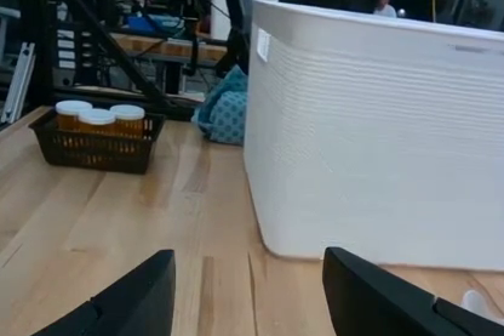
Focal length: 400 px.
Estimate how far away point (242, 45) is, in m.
0.659
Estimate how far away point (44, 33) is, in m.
0.667
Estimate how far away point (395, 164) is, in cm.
33.2
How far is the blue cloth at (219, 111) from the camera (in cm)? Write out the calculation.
Real span ≈ 10.0 cm
Edge pixels: (217, 141), (222, 81)
Apparent span = √((222 − 217)² + (141 − 81)²) = 60 px
Depth = focal length × real span ÷ apparent span = 400 × 10.0 ÷ 60 = 66.7 cm
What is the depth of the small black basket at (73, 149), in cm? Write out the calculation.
Real span ≈ 14.0 cm
Edge pixels: (38, 139), (153, 144)
Apparent span = √((153 − 38)² + (144 − 139)²) = 115 px
Depth = focal length × real span ÷ apparent span = 400 × 14.0 ÷ 115 = 48.7 cm
